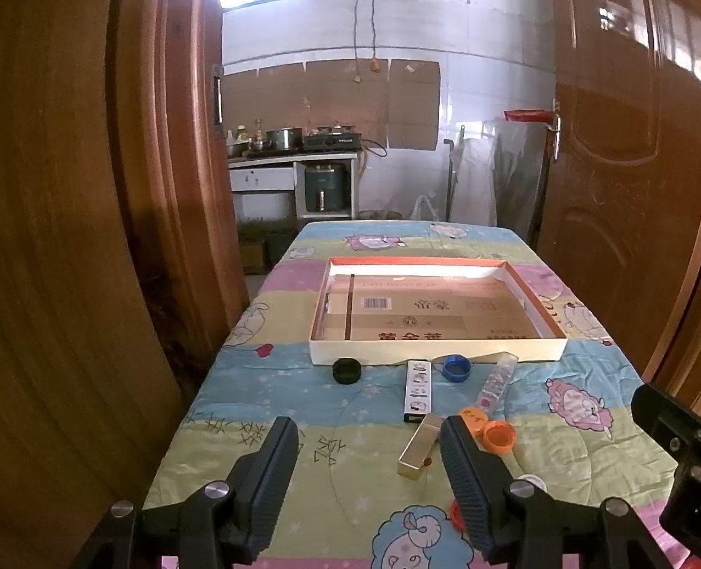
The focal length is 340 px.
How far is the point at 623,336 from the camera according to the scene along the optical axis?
24.68 inches

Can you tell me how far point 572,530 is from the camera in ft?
0.166

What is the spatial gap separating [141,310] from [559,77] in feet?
4.632

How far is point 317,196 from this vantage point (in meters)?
1.963

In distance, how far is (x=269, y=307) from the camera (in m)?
0.470

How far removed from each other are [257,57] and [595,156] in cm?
219.3

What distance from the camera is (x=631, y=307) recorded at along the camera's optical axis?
1.991 feet

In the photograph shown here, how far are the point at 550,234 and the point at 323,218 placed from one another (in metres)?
1.273

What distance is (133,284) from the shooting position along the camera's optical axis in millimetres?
257

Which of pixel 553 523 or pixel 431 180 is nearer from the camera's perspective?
pixel 553 523

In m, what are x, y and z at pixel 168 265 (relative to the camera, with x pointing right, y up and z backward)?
(-0.200, 0.027, -0.333)

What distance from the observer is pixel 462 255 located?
63.8 centimetres

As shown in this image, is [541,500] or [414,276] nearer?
[541,500]

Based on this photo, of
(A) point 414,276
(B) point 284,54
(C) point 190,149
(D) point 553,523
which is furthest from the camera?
(B) point 284,54

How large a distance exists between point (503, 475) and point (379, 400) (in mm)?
245

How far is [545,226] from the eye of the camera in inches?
46.47

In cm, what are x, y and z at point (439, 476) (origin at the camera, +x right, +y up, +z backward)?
(7.1, -15.1, -23.0)

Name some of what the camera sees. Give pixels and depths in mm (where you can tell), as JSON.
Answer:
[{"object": "gold rectangular box", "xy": [419, 449], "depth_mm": 239}, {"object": "blue cap", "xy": [455, 366], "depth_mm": 343}, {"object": "clear tube", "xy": [495, 384]}, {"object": "white printed box", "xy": [419, 390], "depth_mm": 308}, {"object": "black cap", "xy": [347, 371], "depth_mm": 337}, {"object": "shallow orange-rimmed tray", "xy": [435, 348], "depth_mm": 343}]
